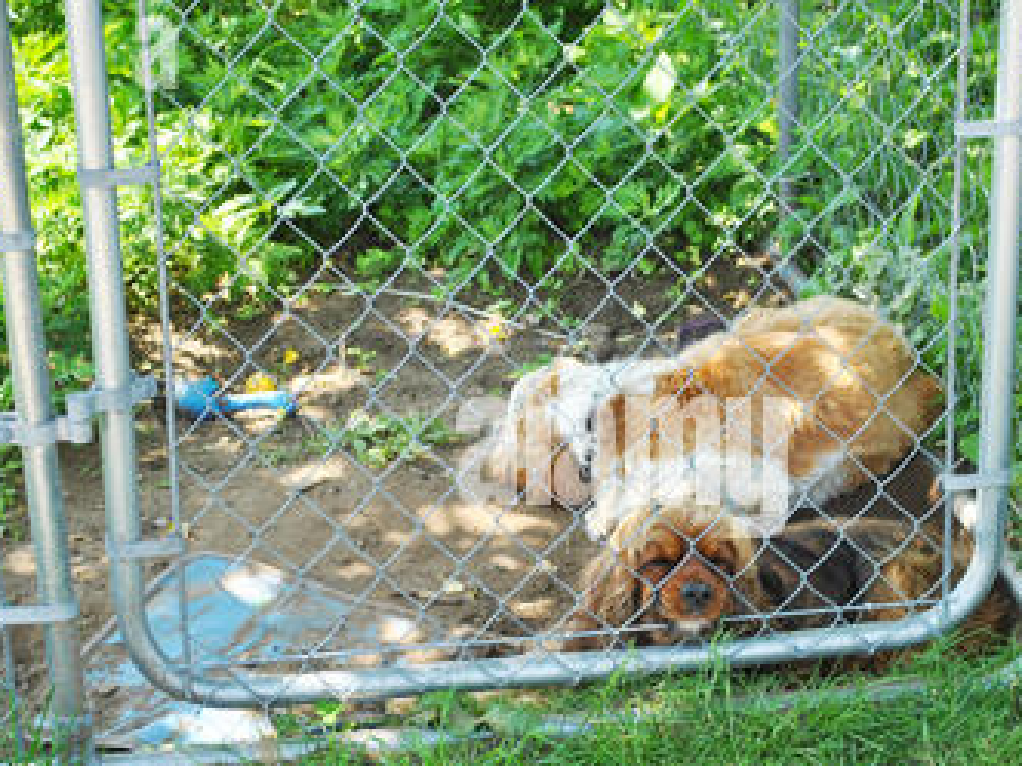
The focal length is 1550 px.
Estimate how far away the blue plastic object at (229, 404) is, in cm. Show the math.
Edges: (173, 398), (296, 398)
Actual span ≈ 34.4 cm
Span in pixels = 296 - 173 = 123 px
Distance = focal length * actual span / span in pixels = 1550 * 34.4 / 123 = 433.5 cm
